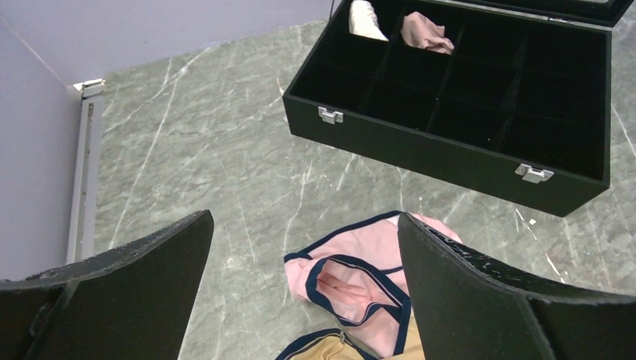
(1) Which has the larger depth value, the spot at pixel <622, 213> or the spot at pixel <52, 332>?
Options: the spot at pixel <622, 213> | the spot at pixel <52, 332>
Solution: the spot at pixel <622, 213>
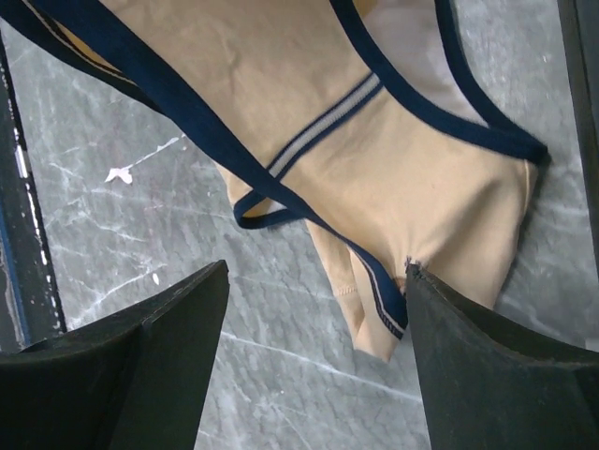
(2) Which has the larger depth value, the spot at pixel <430, 134> or the spot at pixel <65, 349>?
Options: the spot at pixel <430, 134> | the spot at pixel <65, 349>
Solution: the spot at pixel <430, 134>
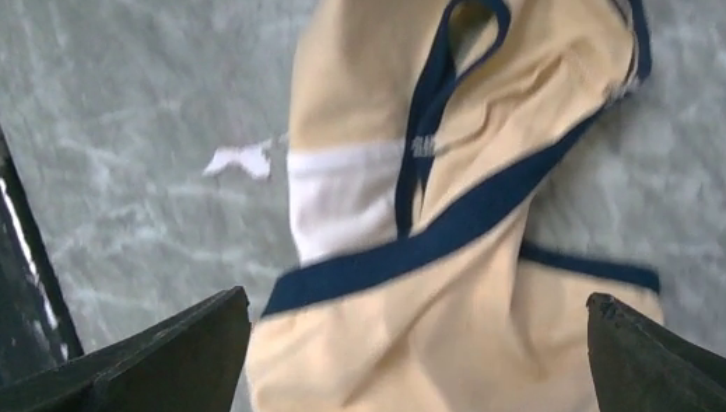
(3) Which has the larger depth value, the spot at pixel <723, 318> or the spot at pixel <38, 157>?
Options: the spot at pixel <38, 157> | the spot at pixel <723, 318>
Solution: the spot at pixel <38, 157>
